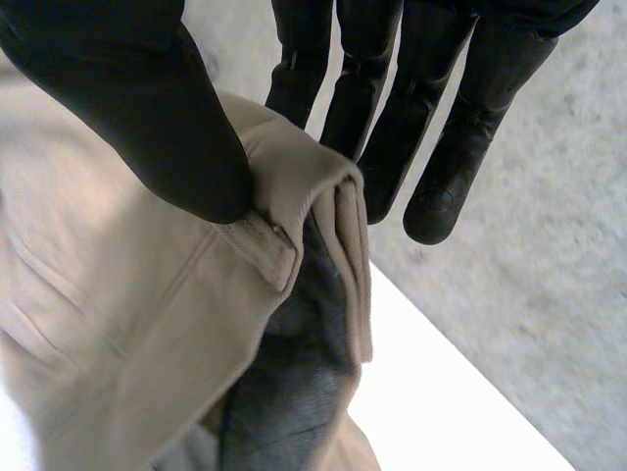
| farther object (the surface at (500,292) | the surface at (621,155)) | surface at (500,292) |
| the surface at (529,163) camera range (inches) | 23.3 |
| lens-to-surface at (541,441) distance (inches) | 24.3 |
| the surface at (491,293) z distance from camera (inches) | 25.4 |
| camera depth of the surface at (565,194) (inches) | 22.6 |
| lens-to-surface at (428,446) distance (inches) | 17.3 |
